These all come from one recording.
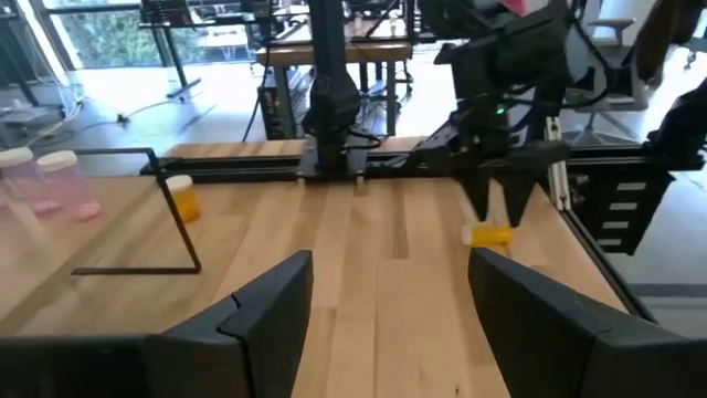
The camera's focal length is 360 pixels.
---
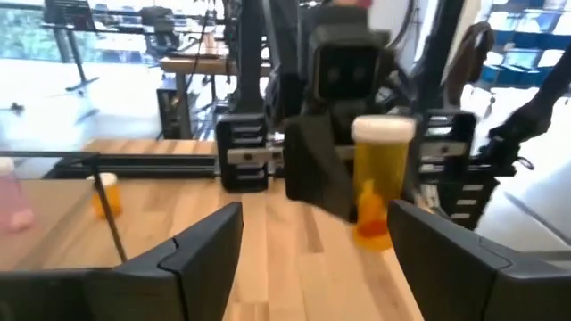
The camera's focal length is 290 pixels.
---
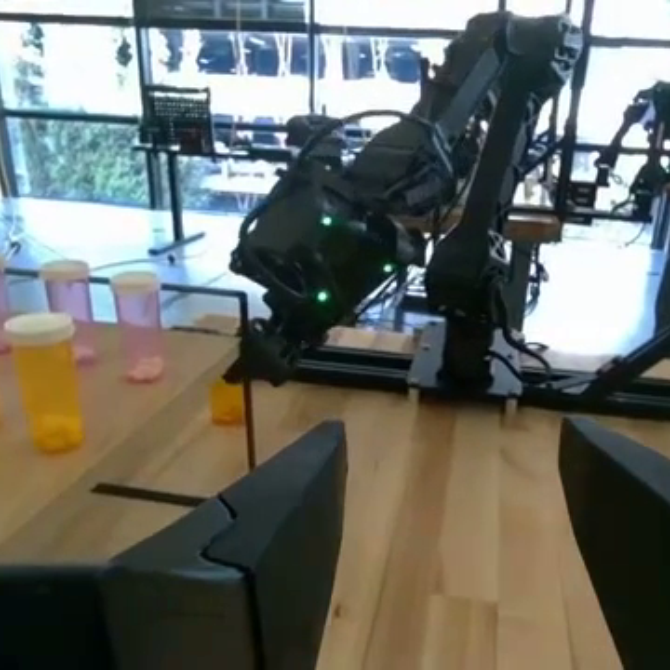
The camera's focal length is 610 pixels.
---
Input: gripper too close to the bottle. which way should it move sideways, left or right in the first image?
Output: right
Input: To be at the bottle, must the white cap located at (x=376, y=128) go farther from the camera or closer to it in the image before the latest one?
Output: farther
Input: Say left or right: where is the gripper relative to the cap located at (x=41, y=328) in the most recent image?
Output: right
